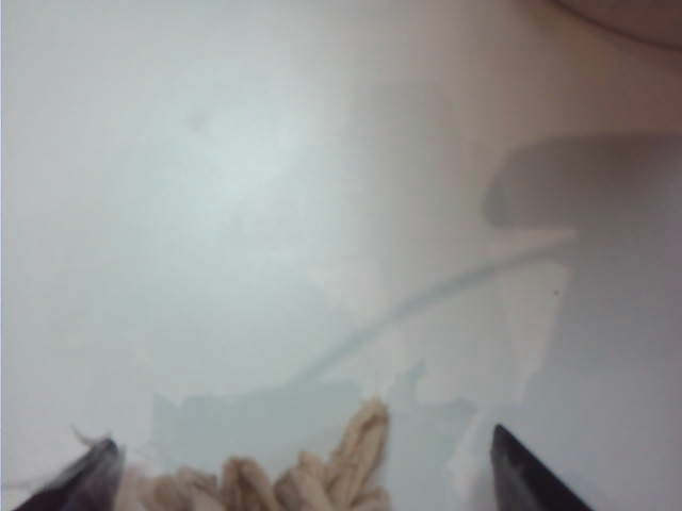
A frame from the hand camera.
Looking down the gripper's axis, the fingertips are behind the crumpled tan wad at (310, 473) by 14 millimetres.
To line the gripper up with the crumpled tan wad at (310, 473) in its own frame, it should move 1 millimetre to the left and 25 millimetres down.
